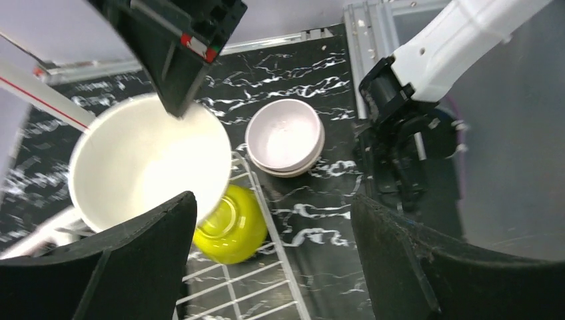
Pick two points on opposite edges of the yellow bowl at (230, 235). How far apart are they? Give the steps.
True span ≈ 9.5 cm
Opposite edges: (211, 259), (256, 200)
Apparent span = √((256 - 211)² + (259 - 200)²) = 74 px
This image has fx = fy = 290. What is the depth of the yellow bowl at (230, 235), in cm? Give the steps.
Depth = focal length × true span / apparent span = 290 × 9.5 / 74 = 37.2 cm
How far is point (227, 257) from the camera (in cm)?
36.9
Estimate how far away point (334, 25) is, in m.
0.587
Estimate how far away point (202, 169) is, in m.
0.234
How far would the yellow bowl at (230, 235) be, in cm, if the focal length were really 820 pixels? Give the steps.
Depth = focal length × true span / apparent span = 820 × 9.5 / 74 = 105.3 cm
